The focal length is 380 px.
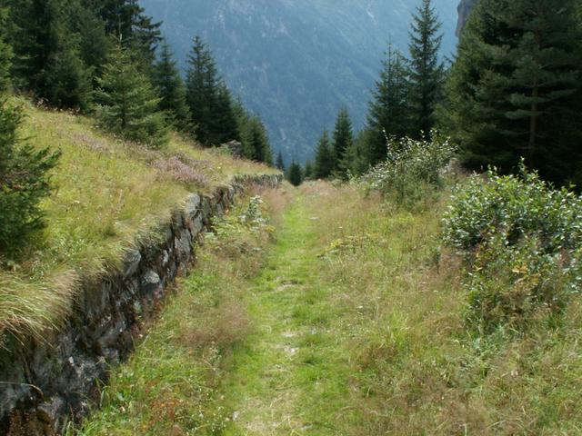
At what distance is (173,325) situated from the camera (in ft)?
17.4

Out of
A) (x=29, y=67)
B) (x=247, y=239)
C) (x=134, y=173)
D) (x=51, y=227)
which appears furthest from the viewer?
(x=29, y=67)

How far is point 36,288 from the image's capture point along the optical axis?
3.41 metres

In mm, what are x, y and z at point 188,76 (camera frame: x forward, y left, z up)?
(32781, 8715, 12046)

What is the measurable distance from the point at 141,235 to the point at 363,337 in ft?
11.1

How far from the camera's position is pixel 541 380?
3.76 m

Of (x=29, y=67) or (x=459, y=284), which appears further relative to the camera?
(x=29, y=67)

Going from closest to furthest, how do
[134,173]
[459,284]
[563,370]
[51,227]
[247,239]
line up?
[563,370]
[51,227]
[459,284]
[134,173]
[247,239]

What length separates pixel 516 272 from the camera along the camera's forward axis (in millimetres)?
4871

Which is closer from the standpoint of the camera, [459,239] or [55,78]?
[459,239]

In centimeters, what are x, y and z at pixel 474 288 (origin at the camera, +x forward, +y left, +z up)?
(501, -238, -92)

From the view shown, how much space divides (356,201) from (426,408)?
9076 millimetres

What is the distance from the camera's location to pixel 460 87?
17.2 meters

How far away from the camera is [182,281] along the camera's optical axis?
6609mm

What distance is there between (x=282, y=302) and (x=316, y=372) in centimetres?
223

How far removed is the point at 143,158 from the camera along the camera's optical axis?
9.88 m

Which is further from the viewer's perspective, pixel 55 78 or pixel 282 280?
pixel 55 78

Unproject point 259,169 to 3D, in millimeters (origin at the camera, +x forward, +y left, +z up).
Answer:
(23391, 1907, 2957)

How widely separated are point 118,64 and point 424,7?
21.4 m

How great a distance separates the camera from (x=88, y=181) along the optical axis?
655 cm

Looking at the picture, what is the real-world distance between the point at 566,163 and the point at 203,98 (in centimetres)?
2726

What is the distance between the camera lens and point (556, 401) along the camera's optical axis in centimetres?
354

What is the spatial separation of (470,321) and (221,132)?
31.8 metres
